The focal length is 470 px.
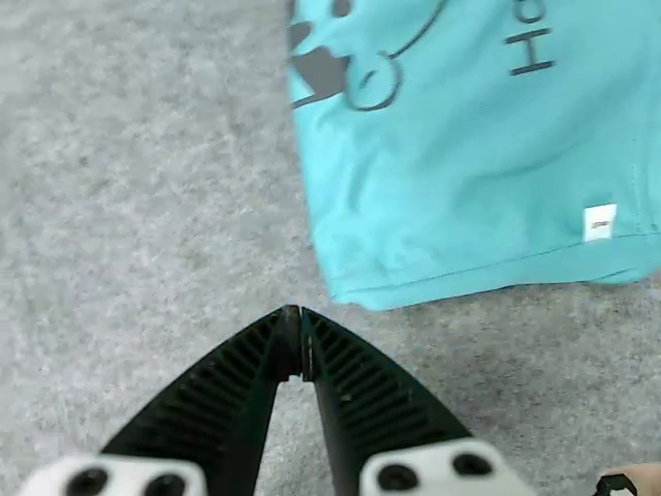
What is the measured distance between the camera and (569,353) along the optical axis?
0.803ft

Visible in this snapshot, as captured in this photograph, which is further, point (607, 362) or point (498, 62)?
point (607, 362)

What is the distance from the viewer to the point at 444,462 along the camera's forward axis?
75 millimetres

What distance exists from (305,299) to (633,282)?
16.6cm

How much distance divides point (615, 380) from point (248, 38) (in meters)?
0.252

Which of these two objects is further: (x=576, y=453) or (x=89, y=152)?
(x=576, y=453)

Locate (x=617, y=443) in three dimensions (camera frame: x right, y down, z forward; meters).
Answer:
(0.161, 0.108, 0.254)

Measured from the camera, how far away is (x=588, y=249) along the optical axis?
0.731 feet

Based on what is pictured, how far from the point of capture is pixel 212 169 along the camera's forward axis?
225 millimetres

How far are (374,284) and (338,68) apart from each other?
9.7cm

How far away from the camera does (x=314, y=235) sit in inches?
8.65

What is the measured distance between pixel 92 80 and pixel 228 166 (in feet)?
0.237

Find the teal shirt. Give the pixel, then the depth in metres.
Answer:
(466, 155), 0.208 metres

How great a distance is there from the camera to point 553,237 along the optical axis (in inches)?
8.59

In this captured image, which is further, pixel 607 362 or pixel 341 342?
pixel 607 362

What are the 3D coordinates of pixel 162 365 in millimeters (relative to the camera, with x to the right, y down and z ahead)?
(-80, 63, 243)

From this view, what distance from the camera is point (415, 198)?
0.209 metres

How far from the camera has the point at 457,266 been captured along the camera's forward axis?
215 mm
